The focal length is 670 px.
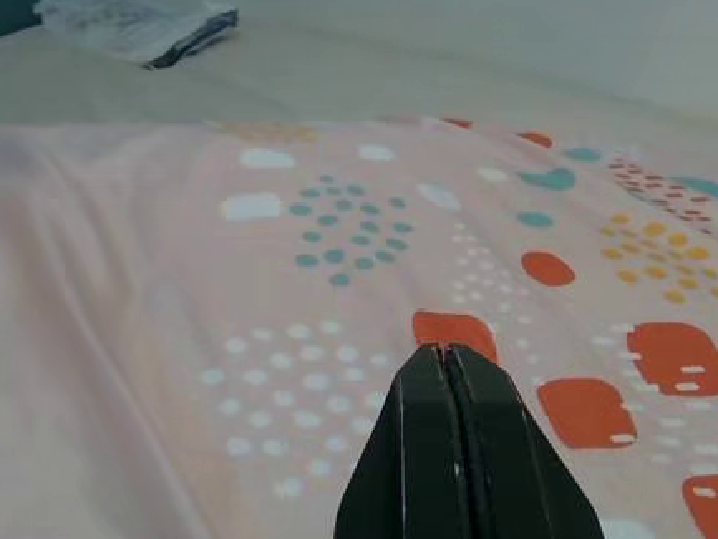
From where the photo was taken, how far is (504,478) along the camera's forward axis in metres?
0.074

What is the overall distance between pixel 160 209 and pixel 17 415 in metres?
0.102

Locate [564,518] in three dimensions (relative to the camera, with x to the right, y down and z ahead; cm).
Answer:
(2.2, 2.7, 7.2)

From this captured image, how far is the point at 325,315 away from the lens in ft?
0.799

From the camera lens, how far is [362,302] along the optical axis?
249 millimetres

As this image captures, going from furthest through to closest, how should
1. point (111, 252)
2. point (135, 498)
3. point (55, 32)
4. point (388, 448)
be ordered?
point (55, 32) → point (111, 252) → point (135, 498) → point (388, 448)

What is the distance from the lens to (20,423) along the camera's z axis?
7.93 inches

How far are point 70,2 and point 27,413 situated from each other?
98.1 cm

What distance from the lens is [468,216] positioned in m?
0.293

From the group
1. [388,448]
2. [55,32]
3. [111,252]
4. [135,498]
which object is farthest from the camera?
[55,32]

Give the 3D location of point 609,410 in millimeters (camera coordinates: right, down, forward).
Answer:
(85, 48, 223)

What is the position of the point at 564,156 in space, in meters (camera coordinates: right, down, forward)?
(0.113, -0.062, 0.366)

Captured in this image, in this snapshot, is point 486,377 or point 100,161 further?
point 100,161

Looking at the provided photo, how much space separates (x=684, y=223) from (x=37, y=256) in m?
0.285

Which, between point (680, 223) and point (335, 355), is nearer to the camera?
point (335, 355)

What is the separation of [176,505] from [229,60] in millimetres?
794

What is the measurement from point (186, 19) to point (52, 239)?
810 mm

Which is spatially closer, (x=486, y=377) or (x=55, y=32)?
(x=486, y=377)

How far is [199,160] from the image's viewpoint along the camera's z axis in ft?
0.989

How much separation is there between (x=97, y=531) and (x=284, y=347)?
0.266 feet

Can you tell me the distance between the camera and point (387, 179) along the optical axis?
0.306m

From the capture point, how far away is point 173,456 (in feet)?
0.660

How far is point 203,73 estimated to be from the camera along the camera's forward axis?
0.870 m
